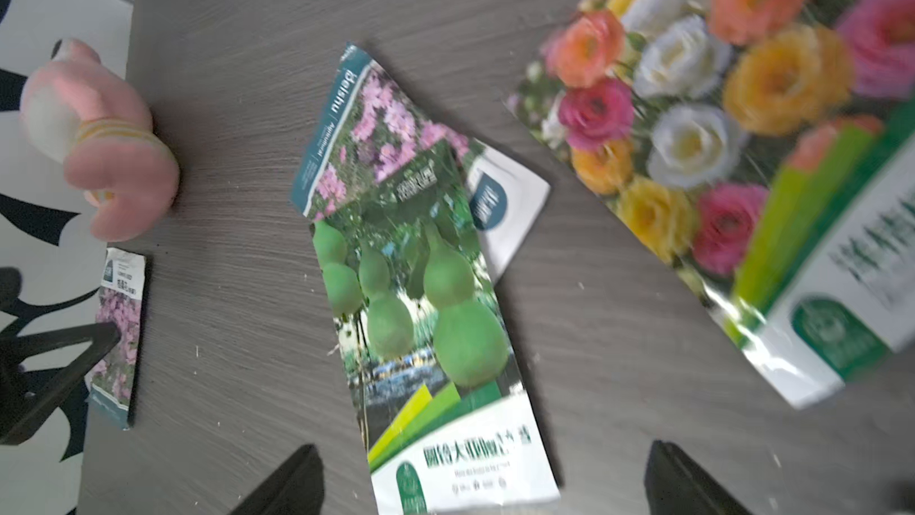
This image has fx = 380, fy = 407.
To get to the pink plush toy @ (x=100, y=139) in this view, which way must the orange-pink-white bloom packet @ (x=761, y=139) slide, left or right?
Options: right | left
left
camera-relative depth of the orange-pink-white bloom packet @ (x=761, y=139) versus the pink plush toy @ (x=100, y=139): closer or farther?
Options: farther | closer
closer
